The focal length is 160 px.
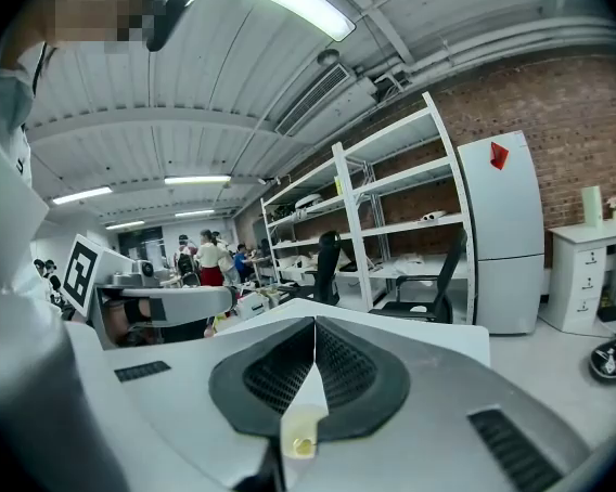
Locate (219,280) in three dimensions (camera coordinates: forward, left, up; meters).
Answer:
(2.713, 1.578, -0.621)

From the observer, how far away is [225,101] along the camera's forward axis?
4.721ft

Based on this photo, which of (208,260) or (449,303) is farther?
(208,260)

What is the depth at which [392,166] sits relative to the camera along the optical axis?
66.83 inches

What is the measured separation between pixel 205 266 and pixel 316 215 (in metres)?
2.11

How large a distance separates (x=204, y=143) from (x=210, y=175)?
62.1 cm

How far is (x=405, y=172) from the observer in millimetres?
1097

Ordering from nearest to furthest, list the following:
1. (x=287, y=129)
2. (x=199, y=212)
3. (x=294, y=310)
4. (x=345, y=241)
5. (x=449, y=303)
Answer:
(x=294, y=310), (x=449, y=303), (x=287, y=129), (x=345, y=241), (x=199, y=212)

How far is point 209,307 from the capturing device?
0.14m

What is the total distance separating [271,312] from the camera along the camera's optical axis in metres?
0.75

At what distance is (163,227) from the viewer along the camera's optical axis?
4400 mm

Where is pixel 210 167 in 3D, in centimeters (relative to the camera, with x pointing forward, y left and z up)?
(287.1, 201.5, 158.9)

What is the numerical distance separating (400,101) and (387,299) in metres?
2.39

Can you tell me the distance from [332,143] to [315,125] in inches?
19.44

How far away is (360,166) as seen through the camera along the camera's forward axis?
1897mm

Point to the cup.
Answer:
(298, 438)

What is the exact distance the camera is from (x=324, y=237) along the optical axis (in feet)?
4.88
